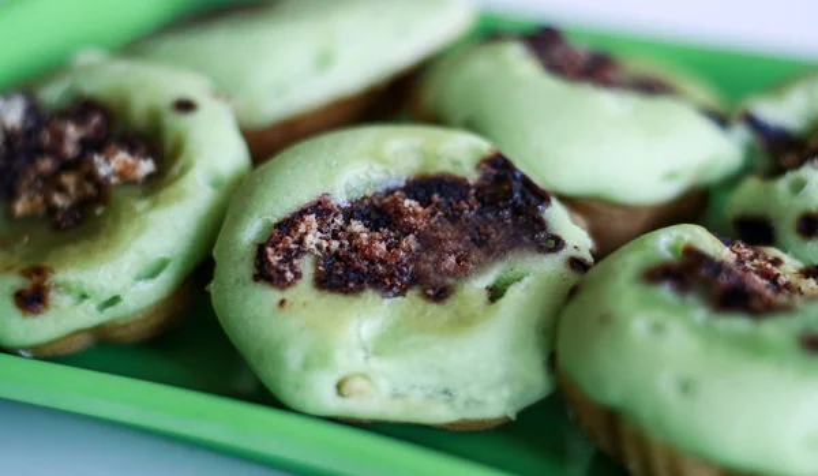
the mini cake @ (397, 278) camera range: 0.195 meters
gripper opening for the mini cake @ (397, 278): 0.050 meters
